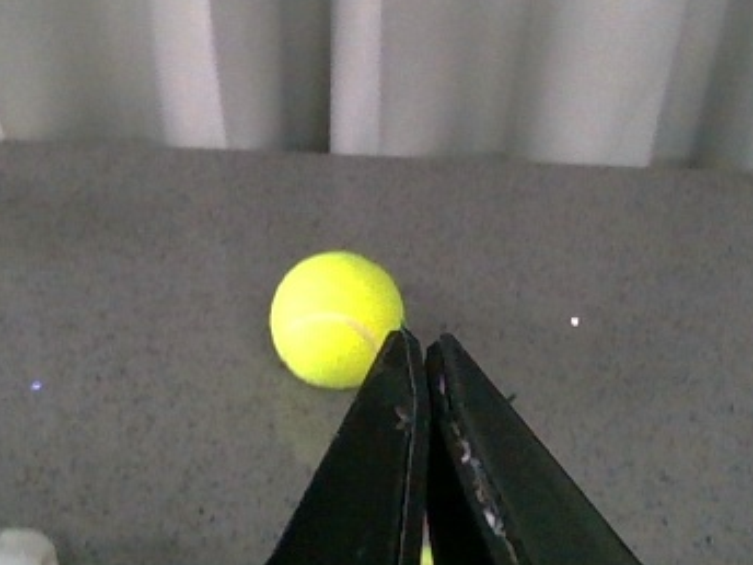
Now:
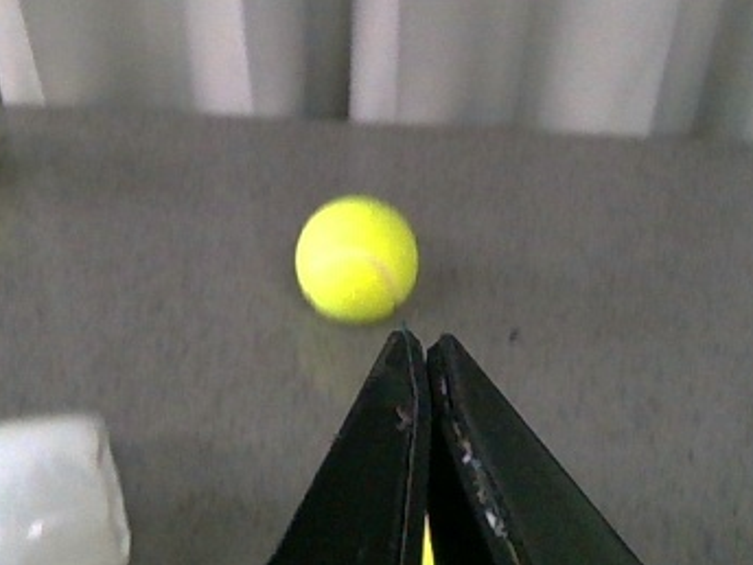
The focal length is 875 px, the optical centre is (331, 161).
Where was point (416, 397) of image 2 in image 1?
on the gripper
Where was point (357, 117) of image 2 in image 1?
[338, 150]
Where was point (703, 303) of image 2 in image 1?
[714, 357]
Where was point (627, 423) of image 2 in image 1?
[637, 503]
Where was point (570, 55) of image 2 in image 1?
[564, 81]
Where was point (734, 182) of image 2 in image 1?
[740, 217]
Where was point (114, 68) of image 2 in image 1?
[78, 98]
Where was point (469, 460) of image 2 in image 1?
on the gripper
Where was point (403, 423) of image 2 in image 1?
on the gripper
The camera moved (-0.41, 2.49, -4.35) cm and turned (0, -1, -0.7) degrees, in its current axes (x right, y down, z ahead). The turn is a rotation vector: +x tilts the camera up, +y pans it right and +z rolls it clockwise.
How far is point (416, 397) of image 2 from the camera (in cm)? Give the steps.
Match in image 1: it moves with the camera, so can't triangulate
Depth by eye ≈ 8.6 cm
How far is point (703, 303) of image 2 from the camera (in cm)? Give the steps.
Match in image 1: (714, 357)
Lens distortion: small
Corrected for the turn = (714, 357) rotated by (0, 1, 0.7) degrees = (730, 363)
Shift in y = 363 - 303 = 60 px
Pixels from centre = 363 - 161 = 202 px
Depth = (focal length · move down - pixels from centre · move ahead) / shift = (875 · 2.49 - 202 · (-4.35)) / 60 = (2178.75 - (-878.7)) / 60 = 3057.45 / 60 = 51.0 cm
